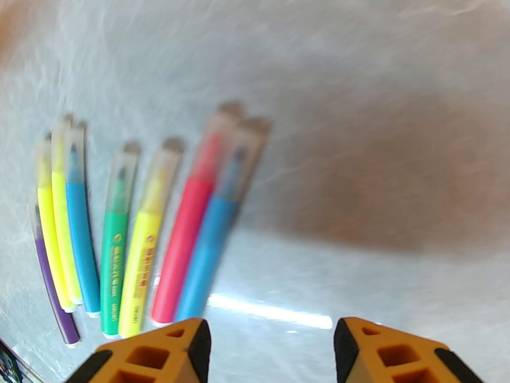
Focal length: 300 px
Which vertical edge of the picture, left or right, is furthest from the blue pen at <74, 136>?
right
To shift a zoomed-in viewing window from the blue pen at <74, 136> over to the red pen at <214, 148>, would the window move left or right?
right
To crop away whatever lies beyond the green pen at <121, 180>, on the side opposite the red pen at <214, 148>, which edge of the image would you trim, left or right?
left
